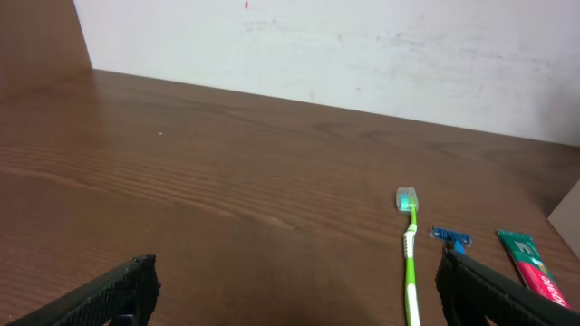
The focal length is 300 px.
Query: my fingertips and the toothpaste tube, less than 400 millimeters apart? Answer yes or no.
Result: yes
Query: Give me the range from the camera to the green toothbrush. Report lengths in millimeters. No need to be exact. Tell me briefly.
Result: I'd estimate 287 millimeters.
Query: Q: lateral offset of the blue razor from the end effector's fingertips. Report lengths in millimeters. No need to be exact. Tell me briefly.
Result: Estimate: 175 millimeters right.
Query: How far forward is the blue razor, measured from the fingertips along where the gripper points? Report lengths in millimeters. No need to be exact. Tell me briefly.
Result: Estimated 183 millimeters.
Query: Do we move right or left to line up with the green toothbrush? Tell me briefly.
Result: right
